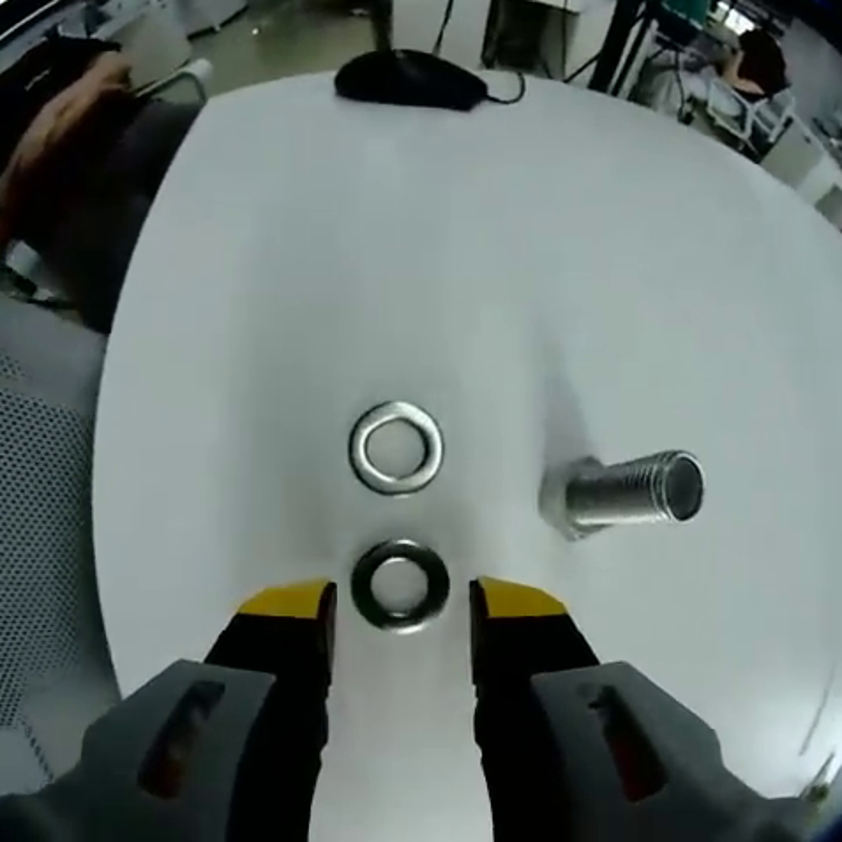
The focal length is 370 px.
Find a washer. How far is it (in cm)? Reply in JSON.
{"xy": [394, 410], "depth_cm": 14.5}
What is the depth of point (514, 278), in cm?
16.1
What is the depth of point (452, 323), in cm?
15.5
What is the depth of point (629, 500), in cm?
8.6
